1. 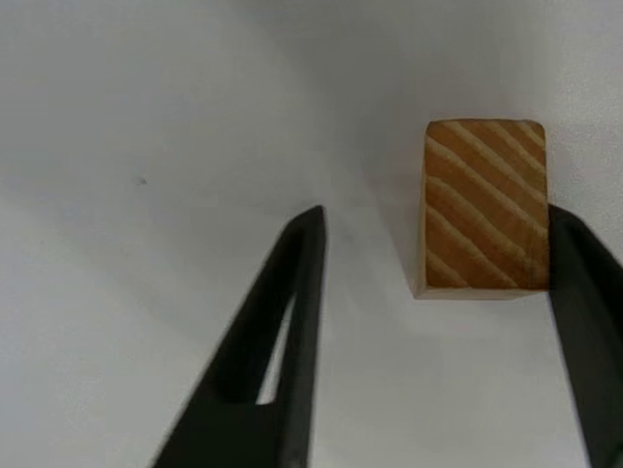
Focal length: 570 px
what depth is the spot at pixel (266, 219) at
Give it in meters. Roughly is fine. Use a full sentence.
The camera sees the spot at pixel (266, 219) at a depth of 0.13 meters.
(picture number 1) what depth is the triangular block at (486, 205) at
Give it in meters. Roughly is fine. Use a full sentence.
The z-distance from the camera to the triangular block at (486, 205) is 0.11 meters.
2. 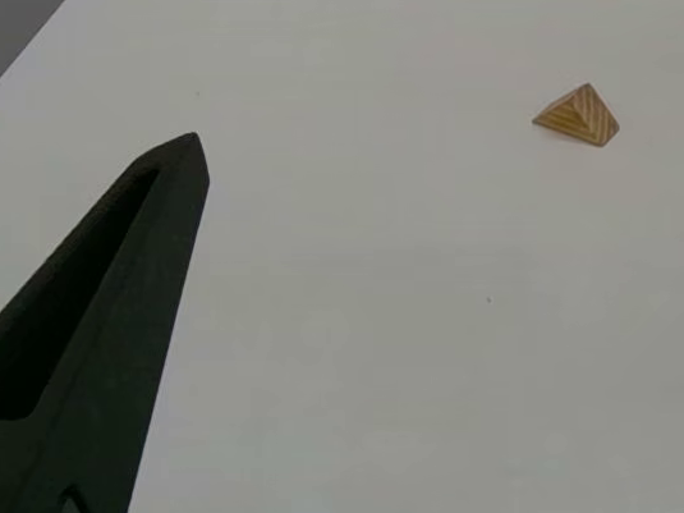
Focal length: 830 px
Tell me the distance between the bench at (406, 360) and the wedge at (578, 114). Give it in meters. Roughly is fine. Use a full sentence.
Between the bench at (406, 360) and the wedge at (578, 114), the distance is 0.20 meters.
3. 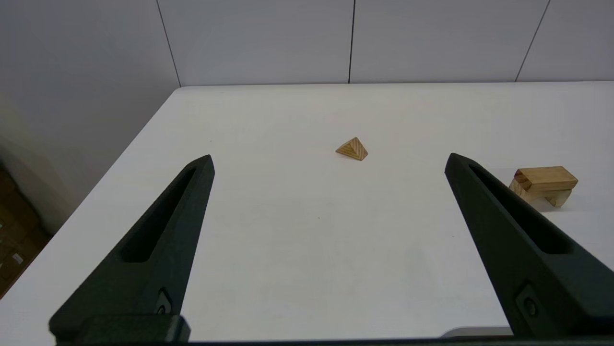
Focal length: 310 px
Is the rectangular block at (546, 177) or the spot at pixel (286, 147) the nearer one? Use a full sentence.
Checking the rectangular block at (546, 177) against the spot at pixel (286, 147), the one with less depth is the rectangular block at (546, 177).
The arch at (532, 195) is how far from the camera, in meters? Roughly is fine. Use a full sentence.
From where the picture was taken, the arch at (532, 195) is about 0.39 meters away.
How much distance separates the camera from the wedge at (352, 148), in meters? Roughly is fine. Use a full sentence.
Measured from the camera, the wedge at (352, 148) is 0.49 meters away.
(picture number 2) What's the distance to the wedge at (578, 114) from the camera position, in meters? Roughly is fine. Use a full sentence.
The wedge at (578, 114) has a depth from the camera of 0.47 meters.
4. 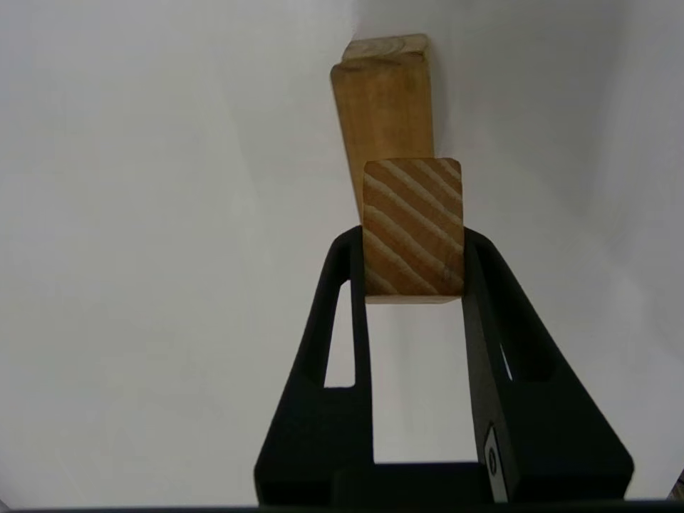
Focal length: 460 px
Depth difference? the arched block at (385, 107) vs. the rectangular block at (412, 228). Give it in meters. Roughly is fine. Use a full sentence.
The front-to-back separation from the rectangular block at (412, 228) back to the arched block at (385, 107) is 0.03 meters.
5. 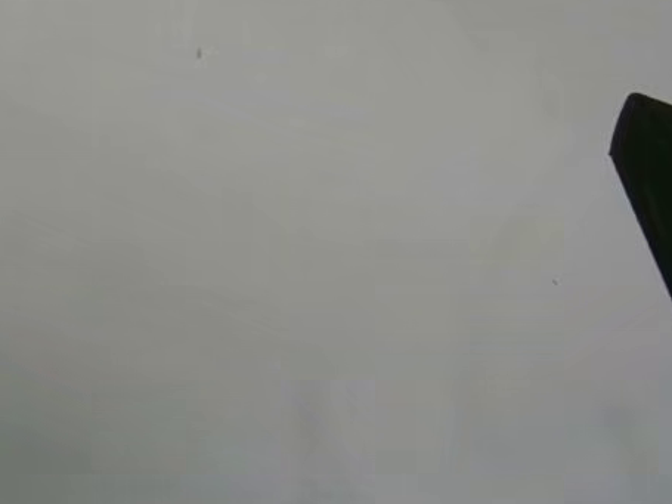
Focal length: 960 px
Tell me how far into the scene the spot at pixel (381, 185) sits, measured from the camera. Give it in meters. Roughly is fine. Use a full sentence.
The z-distance from the camera to the spot at pixel (381, 185) is 0.34 meters.
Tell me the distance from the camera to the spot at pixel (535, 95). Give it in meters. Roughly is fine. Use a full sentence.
The spot at pixel (535, 95) sits 0.36 meters from the camera.
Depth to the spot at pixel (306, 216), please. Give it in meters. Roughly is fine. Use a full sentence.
From where the picture was taken, the spot at pixel (306, 216) is about 0.33 meters away.
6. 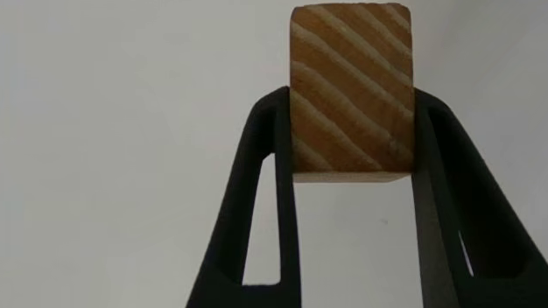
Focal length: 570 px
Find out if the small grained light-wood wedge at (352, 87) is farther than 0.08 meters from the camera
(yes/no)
Yes.
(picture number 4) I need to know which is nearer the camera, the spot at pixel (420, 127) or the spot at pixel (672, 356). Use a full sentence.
Between the spot at pixel (420, 127) and the spot at pixel (672, 356), the one closer to the camera is the spot at pixel (420, 127).
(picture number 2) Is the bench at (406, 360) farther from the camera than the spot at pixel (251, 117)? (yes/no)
No.
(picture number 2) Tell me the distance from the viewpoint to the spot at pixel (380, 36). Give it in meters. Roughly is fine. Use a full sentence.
The range from the camera to the spot at pixel (380, 36) is 0.57 meters.
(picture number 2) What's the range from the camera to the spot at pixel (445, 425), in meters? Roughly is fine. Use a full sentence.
The camera is separated from the spot at pixel (445, 425) by 0.34 meters.
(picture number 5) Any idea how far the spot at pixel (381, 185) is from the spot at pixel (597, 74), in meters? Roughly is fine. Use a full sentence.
The straight-line distance between the spot at pixel (381, 185) and the spot at pixel (597, 74) is 0.09 meters.
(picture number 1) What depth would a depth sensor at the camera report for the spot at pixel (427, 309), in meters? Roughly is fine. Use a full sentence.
The spot at pixel (427, 309) has a depth from the camera of 0.15 meters.
